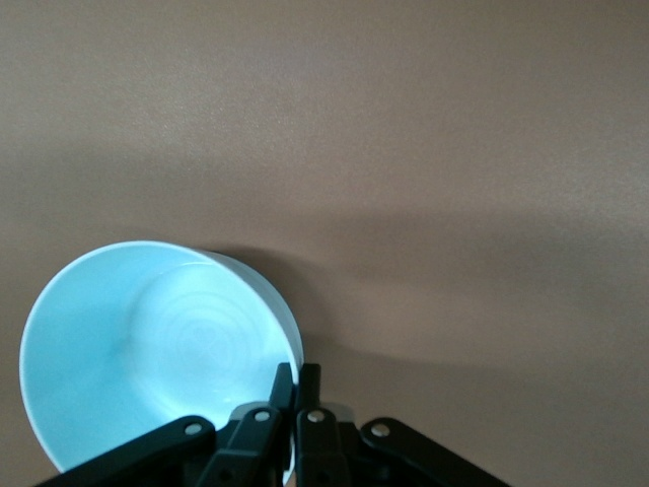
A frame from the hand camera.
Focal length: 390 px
The spot at (x=391, y=292) is at a depth of 18 cm.
As far as I can tell, the spot at (x=7, y=157) is 19 cm from the camera.
Looking through the camera, the spot at (x=42, y=189) is about 19 cm away.
The camera's distance to the spot at (x=607, y=67) comes out to 16 cm.
The distance from the camera to the spot at (x=356, y=457) is 11 cm.
The spot at (x=197, y=223) sits 19 cm from the camera.
Looking through the camera, the spot at (x=432, y=331) is about 18 cm away.
